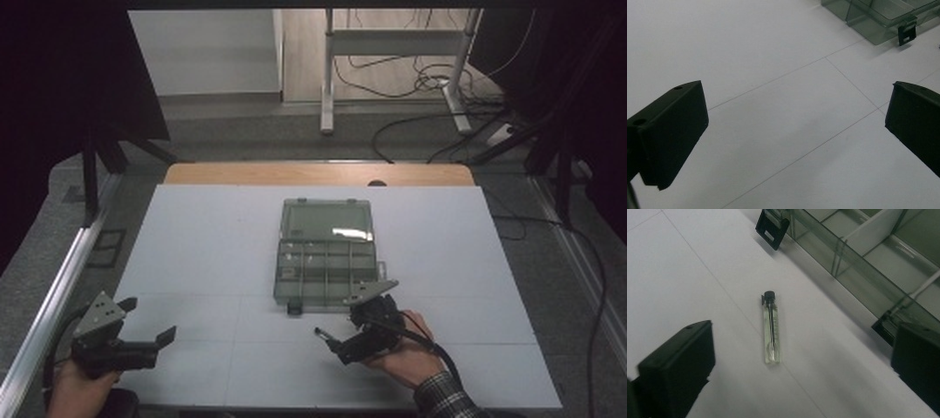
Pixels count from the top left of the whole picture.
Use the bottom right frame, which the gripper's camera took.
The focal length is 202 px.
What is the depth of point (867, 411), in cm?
12.1
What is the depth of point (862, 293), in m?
0.133
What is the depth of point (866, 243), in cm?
14.1
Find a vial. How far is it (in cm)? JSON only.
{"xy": [771, 328], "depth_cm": 13.9}
